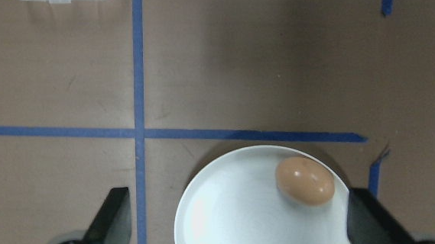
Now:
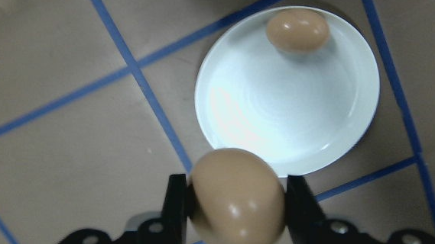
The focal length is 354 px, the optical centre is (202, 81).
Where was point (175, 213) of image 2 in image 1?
on the gripper
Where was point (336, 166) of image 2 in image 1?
out of view
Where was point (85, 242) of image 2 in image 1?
on the gripper
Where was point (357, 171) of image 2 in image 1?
out of view
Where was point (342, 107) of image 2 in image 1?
out of view
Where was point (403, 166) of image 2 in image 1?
out of view
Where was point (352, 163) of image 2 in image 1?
out of view
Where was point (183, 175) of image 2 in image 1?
on the gripper
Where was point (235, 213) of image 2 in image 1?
out of view
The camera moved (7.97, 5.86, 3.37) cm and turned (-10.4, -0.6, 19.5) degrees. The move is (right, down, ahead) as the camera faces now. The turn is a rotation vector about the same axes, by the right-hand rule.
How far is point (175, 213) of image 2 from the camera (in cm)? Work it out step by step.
In image 1: it moves with the camera, so can't triangulate
Estimated depth ≈ 12.0 cm
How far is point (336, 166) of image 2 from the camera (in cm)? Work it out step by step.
In image 1: out of view, so can't triangulate
Estimated depth ≈ 39.0 cm
